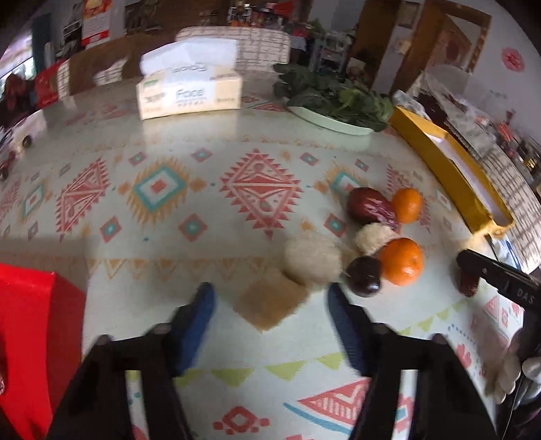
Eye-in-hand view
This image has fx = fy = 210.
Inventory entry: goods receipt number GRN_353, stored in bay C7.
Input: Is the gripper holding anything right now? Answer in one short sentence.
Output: No, its jaws are open and it doesn't seem to be holding anything.
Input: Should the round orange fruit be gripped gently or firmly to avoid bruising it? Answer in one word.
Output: Gently
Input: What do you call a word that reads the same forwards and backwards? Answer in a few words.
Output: A palindrome
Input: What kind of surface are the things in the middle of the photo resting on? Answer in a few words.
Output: A table with a patterned cloth
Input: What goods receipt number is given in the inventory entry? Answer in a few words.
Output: GRN_353
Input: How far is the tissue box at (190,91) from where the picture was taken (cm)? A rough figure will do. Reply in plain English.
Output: Somewhere near 22 cm.
